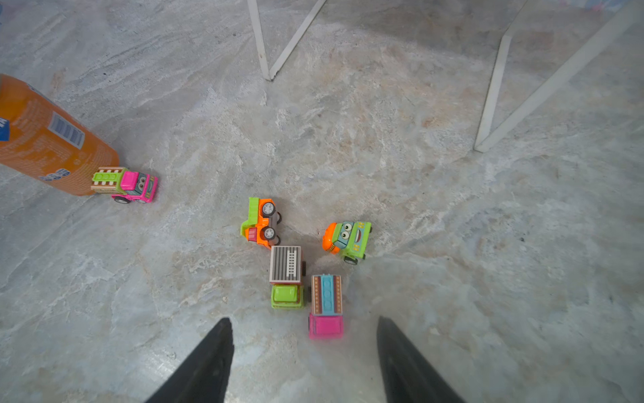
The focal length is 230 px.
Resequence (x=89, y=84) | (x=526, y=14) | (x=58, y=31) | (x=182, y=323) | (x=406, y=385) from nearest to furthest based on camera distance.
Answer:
(x=406, y=385) → (x=182, y=323) → (x=526, y=14) → (x=89, y=84) → (x=58, y=31)

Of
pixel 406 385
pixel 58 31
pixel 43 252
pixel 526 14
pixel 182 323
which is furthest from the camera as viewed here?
pixel 58 31

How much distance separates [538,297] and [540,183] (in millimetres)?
117

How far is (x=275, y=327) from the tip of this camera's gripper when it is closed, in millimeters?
131

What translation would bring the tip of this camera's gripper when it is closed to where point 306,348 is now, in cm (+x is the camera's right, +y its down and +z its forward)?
(0.3, 7.2, 10.7)

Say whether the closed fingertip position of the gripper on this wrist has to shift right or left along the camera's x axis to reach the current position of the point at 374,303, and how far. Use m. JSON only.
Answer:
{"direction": "right", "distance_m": 0.066}

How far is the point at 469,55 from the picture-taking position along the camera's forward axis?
0.320m

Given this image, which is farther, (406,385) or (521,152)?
(521,152)

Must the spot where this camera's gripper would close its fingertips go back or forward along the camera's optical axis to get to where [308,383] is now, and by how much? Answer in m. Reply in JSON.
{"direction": "forward", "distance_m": 0.098}

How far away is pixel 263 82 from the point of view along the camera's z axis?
319 millimetres

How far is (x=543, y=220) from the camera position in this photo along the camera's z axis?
0.765 feet

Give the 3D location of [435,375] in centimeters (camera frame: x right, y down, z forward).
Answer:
(3.6, 4.5, 6.2)

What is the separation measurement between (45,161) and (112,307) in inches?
5.48

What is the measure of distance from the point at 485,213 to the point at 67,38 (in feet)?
2.146

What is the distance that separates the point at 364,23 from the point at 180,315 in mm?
442

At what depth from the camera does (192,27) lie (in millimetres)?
370

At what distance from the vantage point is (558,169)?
253 millimetres

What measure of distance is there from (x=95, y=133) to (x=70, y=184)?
0.101 metres

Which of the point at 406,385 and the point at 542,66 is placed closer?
the point at 406,385

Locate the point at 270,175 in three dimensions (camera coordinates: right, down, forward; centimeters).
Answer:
(-4.0, -2.8, 26.5)

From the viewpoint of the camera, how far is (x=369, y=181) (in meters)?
0.257

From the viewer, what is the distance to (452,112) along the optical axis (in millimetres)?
287

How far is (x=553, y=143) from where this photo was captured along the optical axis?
0.868 ft

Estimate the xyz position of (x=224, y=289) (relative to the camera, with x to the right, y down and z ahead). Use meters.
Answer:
(-0.078, 0.081, 0.222)

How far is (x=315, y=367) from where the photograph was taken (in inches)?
7.73

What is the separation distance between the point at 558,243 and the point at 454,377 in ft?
0.541

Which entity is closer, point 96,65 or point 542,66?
point 542,66
